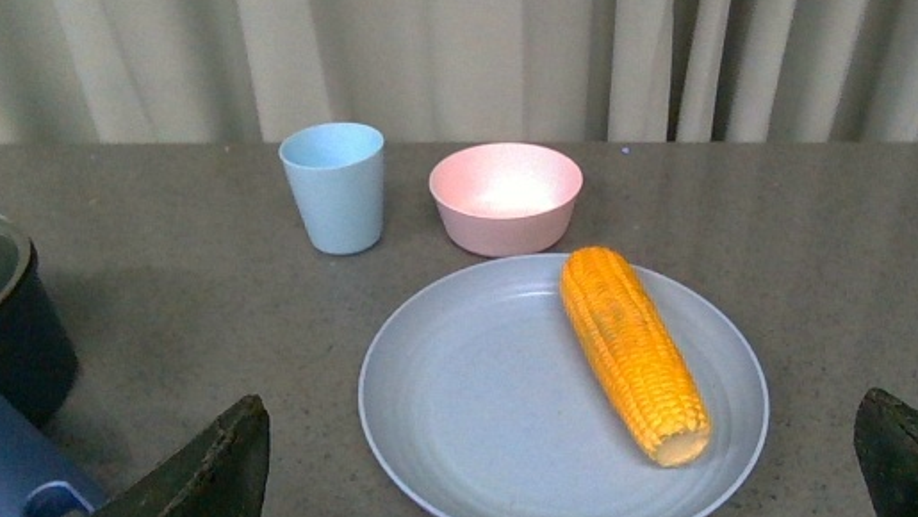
Relative to the gripper, how far over to the left or right is the light blue cup?
=> Left by 4.8 inches.
For alignment with the corn, would you move the gripper left or right?
=> Right.
How far does the arm still need to advance before the fingertips are even with the light blue cup?
=> 15.5 inches.
